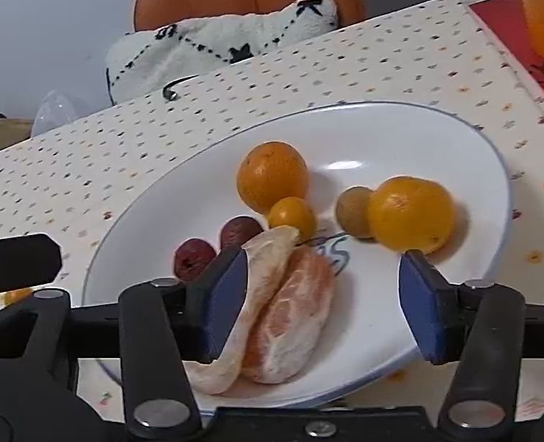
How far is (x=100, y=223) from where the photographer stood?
0.39 meters

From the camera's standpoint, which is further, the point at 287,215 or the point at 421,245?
the point at 287,215

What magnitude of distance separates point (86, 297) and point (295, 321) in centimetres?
10.4

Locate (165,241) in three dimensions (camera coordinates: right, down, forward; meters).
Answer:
(-0.060, 0.012, 0.299)

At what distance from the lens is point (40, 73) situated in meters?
1.82

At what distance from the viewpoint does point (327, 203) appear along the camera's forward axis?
0.967ft

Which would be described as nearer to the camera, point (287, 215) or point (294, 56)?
point (287, 215)

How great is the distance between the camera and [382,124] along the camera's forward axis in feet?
0.96

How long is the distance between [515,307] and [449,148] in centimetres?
18.2

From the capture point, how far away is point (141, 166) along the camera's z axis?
441 millimetres

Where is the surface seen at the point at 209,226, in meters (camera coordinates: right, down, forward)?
(-0.036, 0.004, 0.311)

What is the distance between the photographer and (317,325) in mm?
216

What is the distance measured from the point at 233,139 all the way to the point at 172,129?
172 millimetres

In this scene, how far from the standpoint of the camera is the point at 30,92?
185.8cm

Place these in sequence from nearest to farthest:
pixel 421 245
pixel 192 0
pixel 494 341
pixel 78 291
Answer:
pixel 494 341 < pixel 421 245 < pixel 78 291 < pixel 192 0

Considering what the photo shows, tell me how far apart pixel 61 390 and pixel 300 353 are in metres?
0.15

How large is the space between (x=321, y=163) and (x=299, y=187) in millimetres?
32

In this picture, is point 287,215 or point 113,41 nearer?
point 287,215

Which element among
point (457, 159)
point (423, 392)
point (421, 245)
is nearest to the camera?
point (423, 392)

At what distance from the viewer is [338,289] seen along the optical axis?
245 millimetres

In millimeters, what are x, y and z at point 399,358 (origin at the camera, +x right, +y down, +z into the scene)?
(39, 44, 163)

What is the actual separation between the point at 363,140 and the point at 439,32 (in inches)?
8.68

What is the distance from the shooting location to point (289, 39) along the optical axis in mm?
821
